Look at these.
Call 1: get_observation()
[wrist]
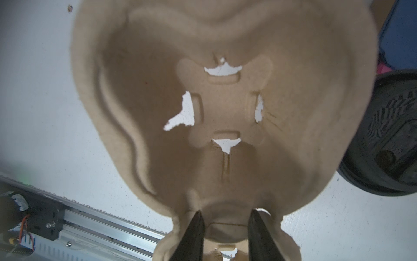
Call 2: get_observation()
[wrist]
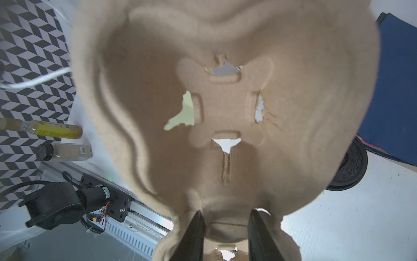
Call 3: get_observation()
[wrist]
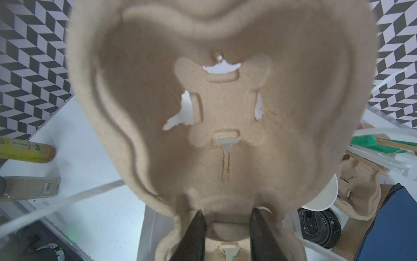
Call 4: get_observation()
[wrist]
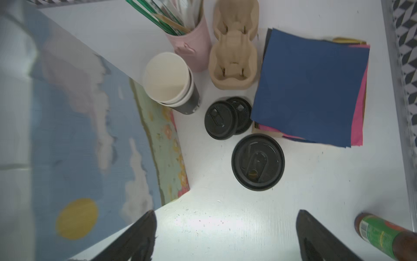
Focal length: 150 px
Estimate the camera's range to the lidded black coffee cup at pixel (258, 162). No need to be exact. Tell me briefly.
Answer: The lidded black coffee cup at pixel (258, 162) sits about 23 centimeters away.
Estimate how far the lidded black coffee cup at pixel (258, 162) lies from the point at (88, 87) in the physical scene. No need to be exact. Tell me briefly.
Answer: Roughly 24 centimeters in a straight line.
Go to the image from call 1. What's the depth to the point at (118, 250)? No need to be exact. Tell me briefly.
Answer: 28 centimeters from the camera.
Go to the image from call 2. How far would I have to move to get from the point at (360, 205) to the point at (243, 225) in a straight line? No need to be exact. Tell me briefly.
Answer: The distance is about 33 centimeters.
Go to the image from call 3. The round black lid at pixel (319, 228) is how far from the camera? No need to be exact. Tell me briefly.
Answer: The camera is 32 centimeters from the round black lid at pixel (319, 228).
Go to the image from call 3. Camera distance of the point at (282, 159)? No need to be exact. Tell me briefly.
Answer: I'd estimate 9 centimeters.
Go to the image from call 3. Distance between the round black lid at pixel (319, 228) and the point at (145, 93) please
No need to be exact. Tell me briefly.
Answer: I get 41 centimeters.
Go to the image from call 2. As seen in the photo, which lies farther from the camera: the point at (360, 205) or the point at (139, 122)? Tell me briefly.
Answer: I'd go with the point at (360, 205).
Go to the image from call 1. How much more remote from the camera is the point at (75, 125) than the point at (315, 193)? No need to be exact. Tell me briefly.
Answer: Estimated 19 centimeters.
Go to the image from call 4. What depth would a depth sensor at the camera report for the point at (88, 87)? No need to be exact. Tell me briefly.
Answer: Somewhere near 16 centimeters.
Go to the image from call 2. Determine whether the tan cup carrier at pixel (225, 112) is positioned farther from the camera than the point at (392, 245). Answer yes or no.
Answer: no
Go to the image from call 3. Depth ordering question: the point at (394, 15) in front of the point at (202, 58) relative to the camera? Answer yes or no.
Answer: no
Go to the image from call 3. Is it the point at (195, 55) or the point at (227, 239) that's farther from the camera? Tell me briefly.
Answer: The point at (227, 239) is the more distant one.
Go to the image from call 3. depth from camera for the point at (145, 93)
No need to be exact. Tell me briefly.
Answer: Roughly 7 centimeters from the viewpoint.
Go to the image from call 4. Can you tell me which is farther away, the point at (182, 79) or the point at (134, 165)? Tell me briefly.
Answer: The point at (182, 79) is deeper.
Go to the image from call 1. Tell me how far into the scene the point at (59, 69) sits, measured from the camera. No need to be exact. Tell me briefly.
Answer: Close to 27 centimeters.
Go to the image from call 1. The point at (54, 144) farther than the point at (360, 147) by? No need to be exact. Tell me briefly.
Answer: by 17 centimeters
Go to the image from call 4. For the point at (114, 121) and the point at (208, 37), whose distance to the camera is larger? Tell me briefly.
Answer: That's the point at (208, 37).
